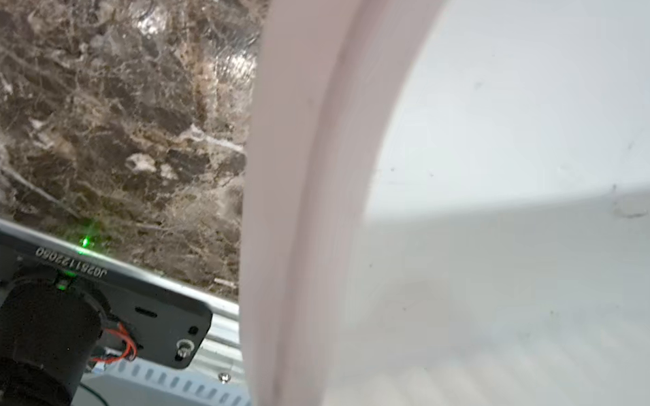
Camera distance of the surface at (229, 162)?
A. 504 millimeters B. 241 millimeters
B

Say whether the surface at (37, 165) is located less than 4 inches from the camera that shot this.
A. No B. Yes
A

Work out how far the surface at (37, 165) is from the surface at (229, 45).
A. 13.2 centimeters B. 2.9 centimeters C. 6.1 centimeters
A

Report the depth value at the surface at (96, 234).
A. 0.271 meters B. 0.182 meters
A

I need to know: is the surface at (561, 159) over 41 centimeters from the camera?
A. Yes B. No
B

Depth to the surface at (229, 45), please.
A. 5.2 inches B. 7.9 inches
B

